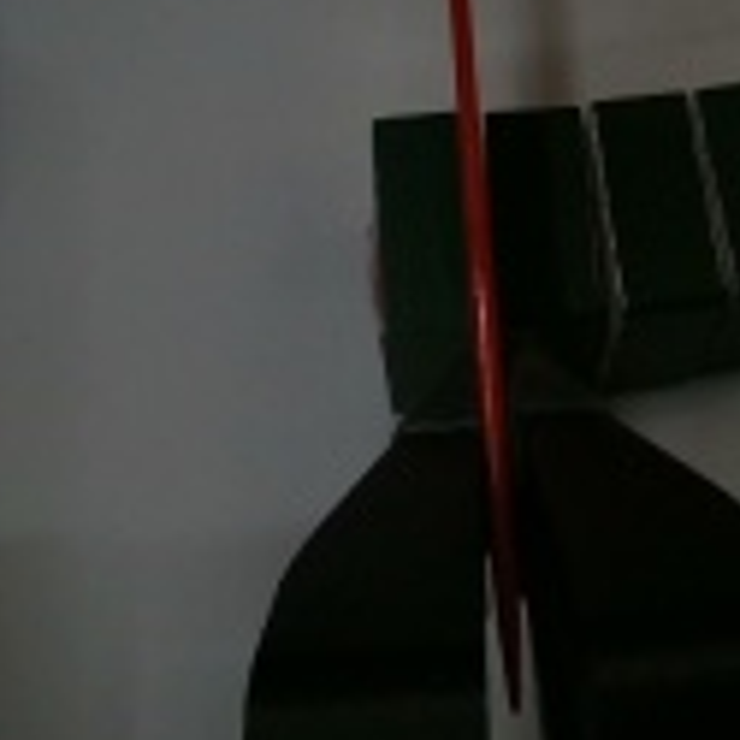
[request] Tell me: the dark sushi blocks seen at <606, 245> or the spot at pixel <683, 399>, which is nearer the camera?
[reply] The dark sushi blocks seen at <606, 245>.
[request] Does the spot at pixel <239, 346> or the spot at pixel <624, 340> sit farther from the camera?
[reply] The spot at pixel <239, 346>.
[request] Taking the spot at pixel <630, 222> as the reference, how far behind it is the spot at pixel <38, 618> in depth?
[reply] 33 mm.
